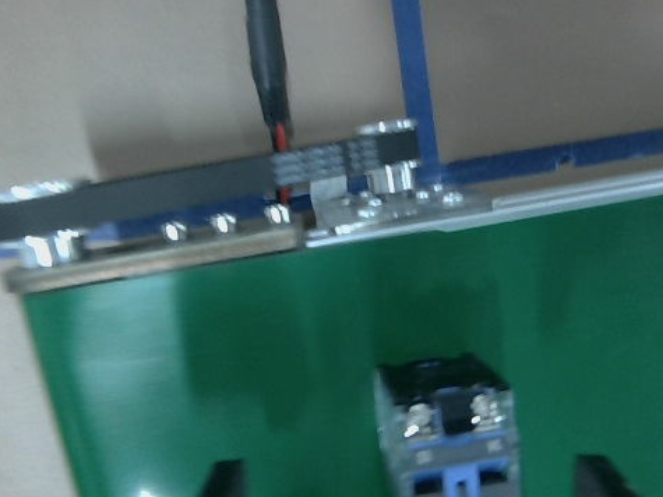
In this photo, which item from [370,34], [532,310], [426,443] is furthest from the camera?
[370,34]

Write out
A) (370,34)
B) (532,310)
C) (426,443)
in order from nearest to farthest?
1. (426,443)
2. (532,310)
3. (370,34)

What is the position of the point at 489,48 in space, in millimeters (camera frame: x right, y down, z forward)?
(58, -74, 236)

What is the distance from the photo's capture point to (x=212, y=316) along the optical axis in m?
0.176

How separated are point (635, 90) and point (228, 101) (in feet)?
0.505

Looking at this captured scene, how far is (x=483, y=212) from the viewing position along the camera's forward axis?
6.92 inches

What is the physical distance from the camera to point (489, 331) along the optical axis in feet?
0.600

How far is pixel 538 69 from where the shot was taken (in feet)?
0.785

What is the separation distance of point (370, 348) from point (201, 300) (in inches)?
1.90

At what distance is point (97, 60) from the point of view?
228 mm

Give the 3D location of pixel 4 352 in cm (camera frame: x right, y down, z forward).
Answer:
(-12.2, 3.9, 24.7)

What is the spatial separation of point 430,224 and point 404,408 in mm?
49

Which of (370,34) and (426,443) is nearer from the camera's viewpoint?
(426,443)

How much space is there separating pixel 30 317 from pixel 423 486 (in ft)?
0.365

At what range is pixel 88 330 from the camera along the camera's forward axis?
0.573ft

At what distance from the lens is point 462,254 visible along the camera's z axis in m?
0.178

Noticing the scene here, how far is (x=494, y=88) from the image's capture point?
24.0 cm

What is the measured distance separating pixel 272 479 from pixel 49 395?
0.066m

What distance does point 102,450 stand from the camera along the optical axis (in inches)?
7.17

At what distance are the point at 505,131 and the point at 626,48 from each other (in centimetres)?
5.5

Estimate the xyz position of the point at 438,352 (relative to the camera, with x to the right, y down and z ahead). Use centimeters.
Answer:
(3.1, 3.0, 18.3)

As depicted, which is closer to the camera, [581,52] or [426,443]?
[426,443]

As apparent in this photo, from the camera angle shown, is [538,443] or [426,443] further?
[538,443]
